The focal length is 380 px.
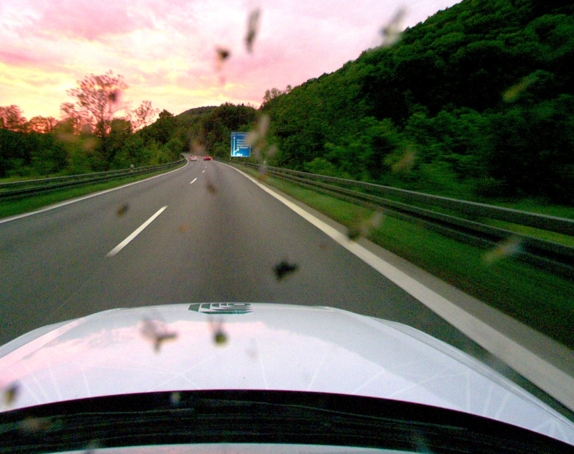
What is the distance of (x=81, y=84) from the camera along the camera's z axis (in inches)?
1589

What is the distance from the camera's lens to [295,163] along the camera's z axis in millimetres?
41641

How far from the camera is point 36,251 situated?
6060 mm

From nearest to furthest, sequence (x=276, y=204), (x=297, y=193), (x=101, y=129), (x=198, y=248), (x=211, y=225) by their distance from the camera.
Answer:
(x=198, y=248) → (x=211, y=225) → (x=276, y=204) → (x=297, y=193) → (x=101, y=129)

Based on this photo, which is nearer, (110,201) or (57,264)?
(57,264)

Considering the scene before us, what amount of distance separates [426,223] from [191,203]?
326 inches

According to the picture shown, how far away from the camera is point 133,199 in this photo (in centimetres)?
1476

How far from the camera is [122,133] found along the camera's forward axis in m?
47.1

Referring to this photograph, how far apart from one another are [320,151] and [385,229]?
1461 inches

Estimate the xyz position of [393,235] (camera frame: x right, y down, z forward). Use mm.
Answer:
(1694, 92, 6848)

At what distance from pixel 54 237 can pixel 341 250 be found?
5568 millimetres

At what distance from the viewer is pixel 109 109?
45.1 m

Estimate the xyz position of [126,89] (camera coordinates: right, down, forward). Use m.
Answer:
(-20.34, -17.07, 43.80)

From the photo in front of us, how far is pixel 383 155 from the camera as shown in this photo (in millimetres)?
22088

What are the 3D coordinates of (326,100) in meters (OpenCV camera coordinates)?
(4.38, -14.18, 42.94)

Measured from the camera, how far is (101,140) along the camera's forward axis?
43988 mm

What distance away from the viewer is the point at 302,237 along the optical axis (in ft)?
25.2

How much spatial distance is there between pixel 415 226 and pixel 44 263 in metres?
5.99

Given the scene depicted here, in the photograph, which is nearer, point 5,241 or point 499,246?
point 499,246

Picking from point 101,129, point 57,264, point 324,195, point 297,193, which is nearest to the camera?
point 57,264

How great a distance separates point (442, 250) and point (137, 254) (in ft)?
14.9

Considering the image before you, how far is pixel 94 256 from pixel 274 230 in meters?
3.76

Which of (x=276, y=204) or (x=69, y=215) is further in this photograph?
(x=276, y=204)
